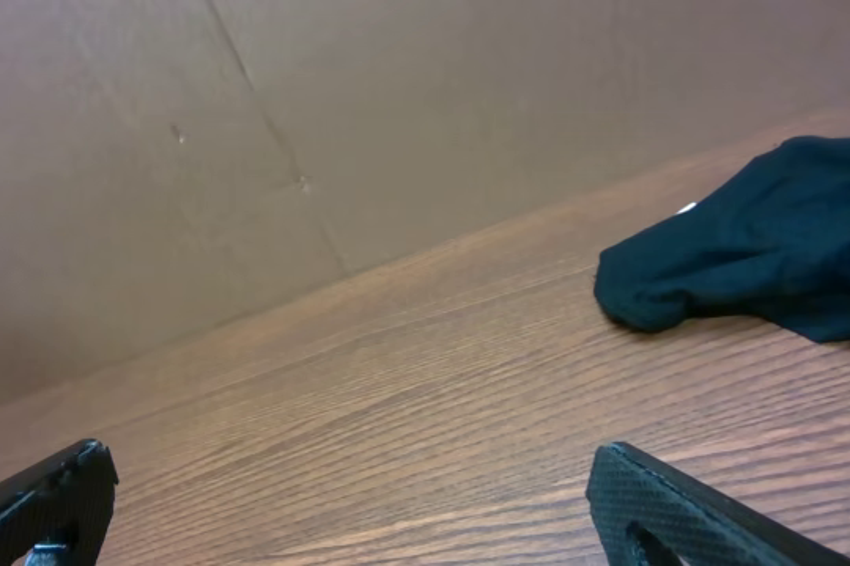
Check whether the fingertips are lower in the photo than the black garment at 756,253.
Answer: yes
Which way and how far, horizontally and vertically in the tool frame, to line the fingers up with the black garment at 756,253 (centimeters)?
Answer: 27.2 centimeters right, 5.4 centimeters down
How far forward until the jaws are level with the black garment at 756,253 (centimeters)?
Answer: roughly 24.9 centimeters
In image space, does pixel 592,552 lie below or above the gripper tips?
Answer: below
